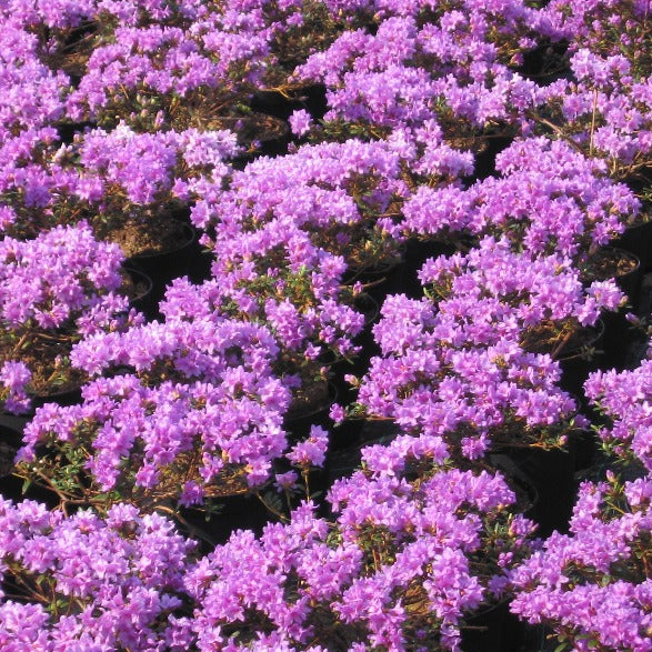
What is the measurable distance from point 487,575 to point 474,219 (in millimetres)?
2106

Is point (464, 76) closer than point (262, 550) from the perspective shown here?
No

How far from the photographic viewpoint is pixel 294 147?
6564 millimetres

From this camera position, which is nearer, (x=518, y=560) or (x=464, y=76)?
(x=518, y=560)

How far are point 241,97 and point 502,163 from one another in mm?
1738

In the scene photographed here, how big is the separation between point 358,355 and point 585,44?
3392mm

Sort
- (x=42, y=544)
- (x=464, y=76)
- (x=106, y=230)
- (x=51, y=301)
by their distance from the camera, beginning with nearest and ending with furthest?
(x=42, y=544) < (x=51, y=301) < (x=106, y=230) < (x=464, y=76)

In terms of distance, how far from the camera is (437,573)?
11.8 feet

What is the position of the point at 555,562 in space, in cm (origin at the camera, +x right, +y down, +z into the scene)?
(69, 71, 374)

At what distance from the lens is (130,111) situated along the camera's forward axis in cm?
679

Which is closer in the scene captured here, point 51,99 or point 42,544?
point 42,544

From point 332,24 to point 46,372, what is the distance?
349 centimetres

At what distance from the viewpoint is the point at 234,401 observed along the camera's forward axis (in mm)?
4333

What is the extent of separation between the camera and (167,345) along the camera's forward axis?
4526mm

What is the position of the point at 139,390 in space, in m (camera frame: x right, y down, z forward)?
(-0.65, 0.23, 4.39)

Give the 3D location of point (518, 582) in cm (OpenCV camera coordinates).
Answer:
(58, 77, 375)

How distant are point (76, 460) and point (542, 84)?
4.72 m

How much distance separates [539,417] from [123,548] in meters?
1.54

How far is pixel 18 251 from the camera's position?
5088mm

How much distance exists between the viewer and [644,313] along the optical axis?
240 inches

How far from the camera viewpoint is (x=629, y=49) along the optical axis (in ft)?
24.6

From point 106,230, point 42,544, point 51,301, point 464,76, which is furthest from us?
point 464,76

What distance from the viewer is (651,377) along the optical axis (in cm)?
445
